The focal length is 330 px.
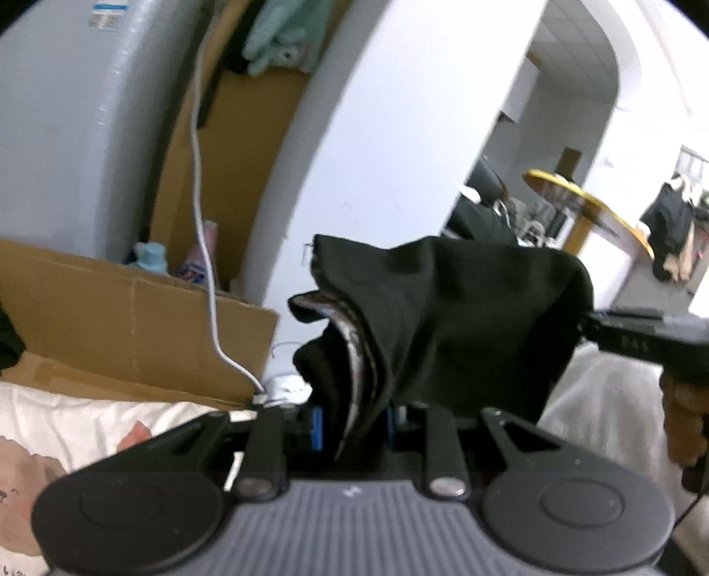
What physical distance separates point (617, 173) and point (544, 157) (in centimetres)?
108.9

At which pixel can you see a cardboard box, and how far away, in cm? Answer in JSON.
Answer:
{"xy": [124, 319], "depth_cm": 42.8}

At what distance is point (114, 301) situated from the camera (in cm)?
41.0

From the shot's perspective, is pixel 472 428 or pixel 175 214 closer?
pixel 472 428

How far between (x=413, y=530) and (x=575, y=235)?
3.955 ft

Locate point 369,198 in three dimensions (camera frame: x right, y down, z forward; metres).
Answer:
(0.026, -0.160, 0.439)

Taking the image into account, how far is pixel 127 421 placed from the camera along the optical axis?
40.7cm

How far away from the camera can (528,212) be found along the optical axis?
8.237 ft

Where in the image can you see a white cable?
[204, 248]

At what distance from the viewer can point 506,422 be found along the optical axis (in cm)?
8.4

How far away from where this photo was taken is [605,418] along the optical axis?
11.81 inches

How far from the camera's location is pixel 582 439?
312 millimetres

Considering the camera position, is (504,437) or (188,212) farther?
(188,212)

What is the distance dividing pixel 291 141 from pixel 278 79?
6.68 inches

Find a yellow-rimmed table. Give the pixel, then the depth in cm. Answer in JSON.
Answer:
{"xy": [589, 212], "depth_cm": 80.8}

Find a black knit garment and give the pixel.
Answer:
[461, 319]

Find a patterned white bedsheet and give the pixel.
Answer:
[66,425]

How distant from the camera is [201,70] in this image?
0.475m

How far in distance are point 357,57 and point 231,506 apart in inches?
17.99

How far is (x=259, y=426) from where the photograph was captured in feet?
0.283

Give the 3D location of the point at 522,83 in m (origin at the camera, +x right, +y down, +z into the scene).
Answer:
(1.508, -2.029, 2.081)

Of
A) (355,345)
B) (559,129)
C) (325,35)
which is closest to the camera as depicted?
(355,345)
